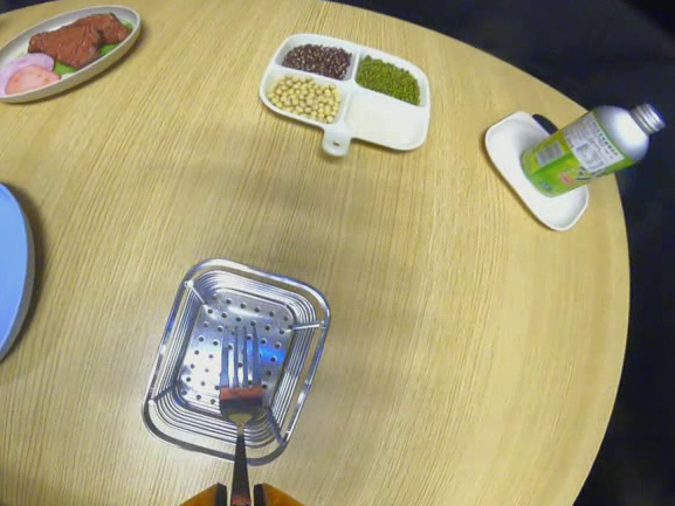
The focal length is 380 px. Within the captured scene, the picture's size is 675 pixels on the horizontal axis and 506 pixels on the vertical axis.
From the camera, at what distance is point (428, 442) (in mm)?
271

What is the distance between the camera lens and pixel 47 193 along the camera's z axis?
26.1 centimetres

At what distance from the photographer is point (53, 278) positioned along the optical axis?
0.791ft

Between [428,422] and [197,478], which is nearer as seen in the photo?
[197,478]

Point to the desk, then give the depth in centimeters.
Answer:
[443,365], 29.3 centimeters

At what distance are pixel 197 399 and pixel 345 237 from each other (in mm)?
180

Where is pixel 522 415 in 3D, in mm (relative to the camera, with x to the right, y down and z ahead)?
(183, 155, 299)

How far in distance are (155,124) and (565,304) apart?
17.15 inches

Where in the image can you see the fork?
[241, 446]

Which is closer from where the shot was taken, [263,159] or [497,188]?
[263,159]

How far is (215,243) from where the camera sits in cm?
28.0

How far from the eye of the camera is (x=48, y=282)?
0.239 metres

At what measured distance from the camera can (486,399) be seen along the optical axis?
0.294 metres

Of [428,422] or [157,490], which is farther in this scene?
[428,422]

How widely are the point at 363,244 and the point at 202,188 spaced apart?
0.137 meters

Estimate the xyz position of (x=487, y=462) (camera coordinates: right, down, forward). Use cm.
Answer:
(14.9, 19.8, 27.8)

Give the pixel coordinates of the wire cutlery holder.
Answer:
(291, 302)

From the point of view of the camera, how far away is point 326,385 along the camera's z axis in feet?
0.872

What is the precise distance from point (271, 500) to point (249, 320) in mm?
167

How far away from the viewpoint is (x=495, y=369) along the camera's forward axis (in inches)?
11.95
